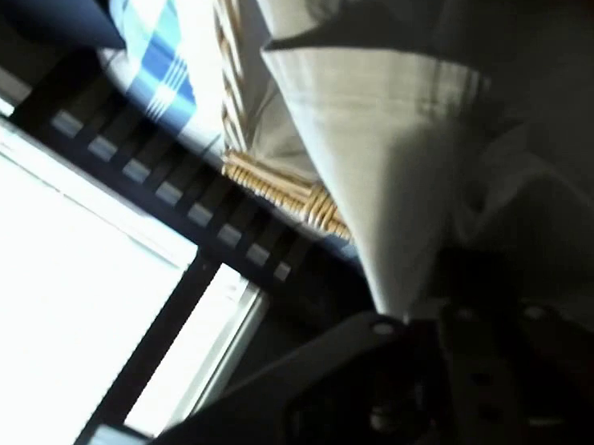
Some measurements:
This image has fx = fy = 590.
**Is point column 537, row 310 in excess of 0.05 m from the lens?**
yes

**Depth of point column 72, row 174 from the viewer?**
Point column 72, row 174 sits 1.55 m from the camera.

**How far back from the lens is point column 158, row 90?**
The depth at point column 158, row 90 is 1.43 m.

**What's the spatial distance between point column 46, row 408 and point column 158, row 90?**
Point column 46, row 408 and point column 158, row 90 are 0.78 m apart.

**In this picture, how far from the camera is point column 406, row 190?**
In this image, the depth of point column 406, row 190 is roughly 0.16 m.

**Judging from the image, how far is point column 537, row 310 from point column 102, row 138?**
The distance from point column 537, row 310 to point column 102, row 138 is 1.59 m.

